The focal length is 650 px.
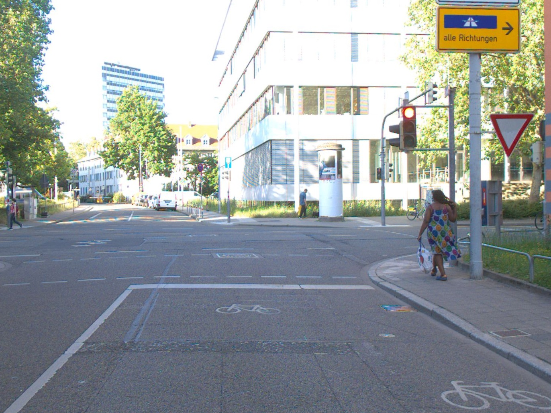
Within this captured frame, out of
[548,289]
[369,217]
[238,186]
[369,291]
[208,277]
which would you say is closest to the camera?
[548,289]

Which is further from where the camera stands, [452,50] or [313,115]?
[313,115]

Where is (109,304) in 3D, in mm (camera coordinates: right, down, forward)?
(-2413, 1357, 9399)

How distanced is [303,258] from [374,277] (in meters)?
3.52

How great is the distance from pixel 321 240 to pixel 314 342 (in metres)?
14.4

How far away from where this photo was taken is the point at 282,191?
47109 millimetres

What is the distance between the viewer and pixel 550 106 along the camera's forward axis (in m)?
17.4

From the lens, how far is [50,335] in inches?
292

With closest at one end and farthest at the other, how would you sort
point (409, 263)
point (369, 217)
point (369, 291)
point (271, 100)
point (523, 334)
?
1. point (523, 334)
2. point (369, 291)
3. point (409, 263)
4. point (369, 217)
5. point (271, 100)

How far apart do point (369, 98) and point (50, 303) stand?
134 feet

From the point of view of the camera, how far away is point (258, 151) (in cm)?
5329

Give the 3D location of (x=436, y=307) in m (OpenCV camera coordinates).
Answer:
(2.23, 1.33, 9.08)

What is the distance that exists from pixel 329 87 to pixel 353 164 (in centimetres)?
565

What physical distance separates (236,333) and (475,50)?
6.70m

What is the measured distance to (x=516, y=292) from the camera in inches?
388

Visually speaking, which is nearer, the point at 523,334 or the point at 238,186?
the point at 523,334

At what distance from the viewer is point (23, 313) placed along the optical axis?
8949mm

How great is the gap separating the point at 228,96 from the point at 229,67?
3.52m

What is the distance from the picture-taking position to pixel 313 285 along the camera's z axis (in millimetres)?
11461

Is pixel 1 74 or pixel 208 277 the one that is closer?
pixel 208 277

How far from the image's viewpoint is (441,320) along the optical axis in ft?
28.5

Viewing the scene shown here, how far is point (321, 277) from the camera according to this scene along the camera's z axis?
495 inches

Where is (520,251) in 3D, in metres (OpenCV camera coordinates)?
(4.77, 0.84, 12.81)
